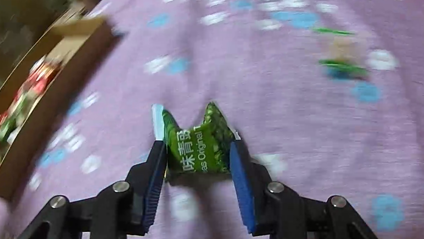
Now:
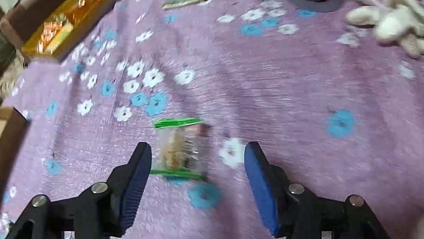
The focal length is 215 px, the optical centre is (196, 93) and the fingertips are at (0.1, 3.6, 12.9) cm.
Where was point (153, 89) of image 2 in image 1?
[297, 9]
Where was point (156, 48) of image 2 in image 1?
out of view
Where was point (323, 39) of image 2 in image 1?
[420, 10]
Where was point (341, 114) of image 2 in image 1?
out of view
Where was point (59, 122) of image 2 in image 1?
[178, 29]
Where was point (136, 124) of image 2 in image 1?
[286, 33]
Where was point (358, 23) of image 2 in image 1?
out of view
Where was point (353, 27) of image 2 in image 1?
out of view
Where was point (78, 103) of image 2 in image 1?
[201, 16]
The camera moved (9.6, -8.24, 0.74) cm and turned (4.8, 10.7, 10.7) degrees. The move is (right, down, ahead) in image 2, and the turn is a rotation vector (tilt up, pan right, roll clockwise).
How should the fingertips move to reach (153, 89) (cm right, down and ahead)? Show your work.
Same point in image 1: (297, 9)
Lens distortion: too large to triangulate
Depth by eye ≈ 21.5 cm
Right of the camera = (x − centre x) × depth / focal length = (153 − 196) × 21.5 / 215 = -4.3 cm
Down from the camera = (y − centre y) × depth / focal length = (89 − 93) × 21.5 / 215 = -0.4 cm
From the fingertips = (right, down, depth) − fingertips = (-4.3, -0.4, 21.5) − (0.1, 3.6, 12.9) = (-4.4, -4.0, 8.6) cm
Would the fingertips close on that exact spot? no
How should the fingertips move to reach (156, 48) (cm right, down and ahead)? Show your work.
Same point in image 1: out of view, so can't triangulate
Depth by eye ≈ 26.1 cm
Right of the camera ≈ -5.0 cm
Down from the camera ≈ -5.6 cm
From the fingertips = (right, down, depth) − fingertips = (-5.0, -5.6, 26.1) − (0.1, 3.6, 12.9) = (-5.1, -9.2, 13.2) cm
Would the fingertips close on that exact spot? no
